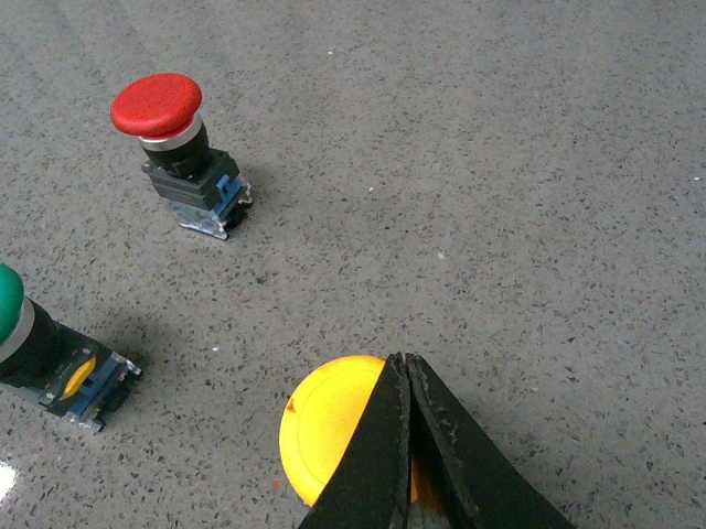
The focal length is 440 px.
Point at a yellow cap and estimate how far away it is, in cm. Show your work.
Location: (332, 430)
Endpoints: (290, 483), (349, 356)
Size in pixels = sqrt((349 - 290)**2 + (483 - 356)**2) = 140 px
True size ~ 3.2 cm
Depth = focal length * true size / size in pixels = 440 * 3.2 / 140 = 10.1 cm
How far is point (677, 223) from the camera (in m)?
0.213
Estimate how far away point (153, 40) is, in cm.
36.5
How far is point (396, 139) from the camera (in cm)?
26.7
